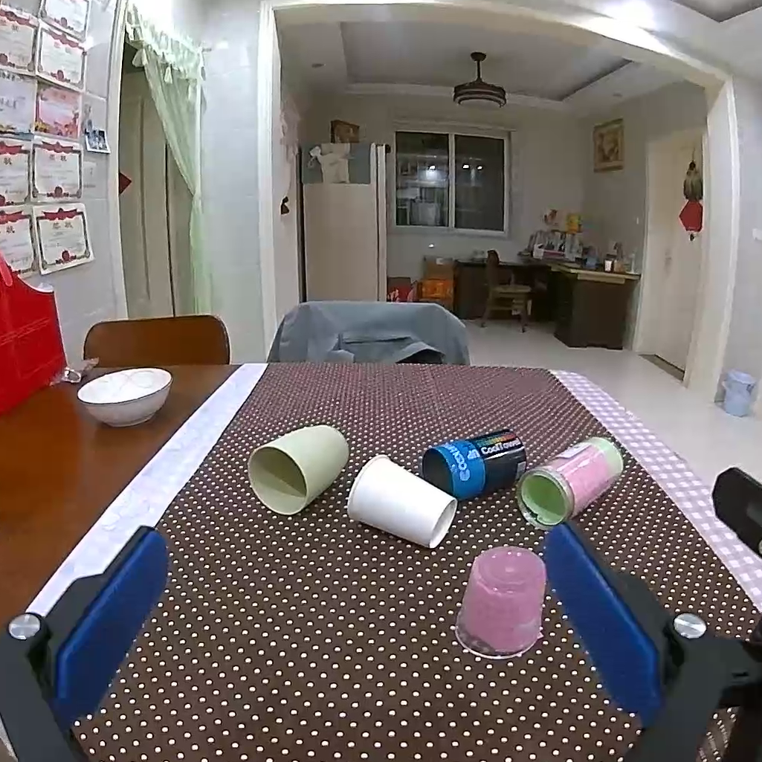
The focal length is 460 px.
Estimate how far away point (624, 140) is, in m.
3.37
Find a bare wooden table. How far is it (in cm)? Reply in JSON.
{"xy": [24, 496], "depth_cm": 47.4}
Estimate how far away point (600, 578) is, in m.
0.08
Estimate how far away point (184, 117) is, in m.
1.87
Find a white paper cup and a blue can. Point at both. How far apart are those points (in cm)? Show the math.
White paper cup: at (401, 513), depth ~ 40.6 cm
Blue can: at (474, 463), depth ~ 46.5 cm
Gap across the image ~ 9.0 cm
Depth gap = 46.5 - 40.6 = 5.9 cm
Straight-line distance = sqrt(gap across the image**2 + depth gap**2) = sqrt(9.0**2 + 5.9**2) = 10.8 cm
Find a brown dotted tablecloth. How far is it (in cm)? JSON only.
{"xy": [322, 660], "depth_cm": 29.4}
